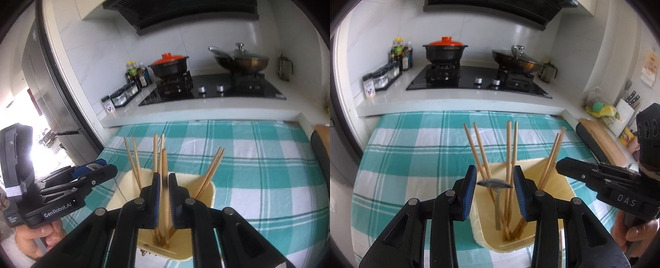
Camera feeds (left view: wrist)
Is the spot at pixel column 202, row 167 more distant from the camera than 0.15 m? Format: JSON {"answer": true}
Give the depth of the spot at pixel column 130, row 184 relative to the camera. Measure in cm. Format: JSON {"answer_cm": 22.4}
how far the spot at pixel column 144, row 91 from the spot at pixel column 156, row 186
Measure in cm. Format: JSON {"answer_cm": 87.3}
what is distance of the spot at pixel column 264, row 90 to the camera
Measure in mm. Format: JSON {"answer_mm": 429}
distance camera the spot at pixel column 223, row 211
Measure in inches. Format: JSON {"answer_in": 2.6}
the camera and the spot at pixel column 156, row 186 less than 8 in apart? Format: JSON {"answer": true}
